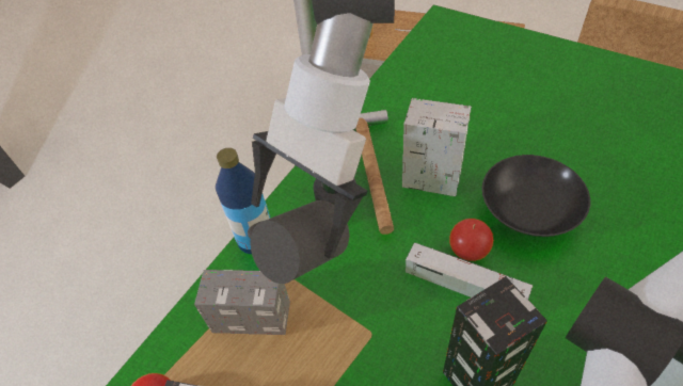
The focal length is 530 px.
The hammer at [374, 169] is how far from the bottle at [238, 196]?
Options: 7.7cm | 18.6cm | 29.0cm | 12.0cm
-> 29.0cm
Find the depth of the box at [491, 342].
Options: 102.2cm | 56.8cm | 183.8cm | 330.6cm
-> 56.8cm
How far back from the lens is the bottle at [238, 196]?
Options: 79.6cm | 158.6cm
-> 79.6cm
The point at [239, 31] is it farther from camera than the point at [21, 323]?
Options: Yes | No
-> Yes
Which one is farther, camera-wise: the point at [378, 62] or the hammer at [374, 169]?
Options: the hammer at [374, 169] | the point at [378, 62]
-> the point at [378, 62]
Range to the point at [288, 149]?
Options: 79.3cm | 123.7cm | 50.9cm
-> 50.9cm
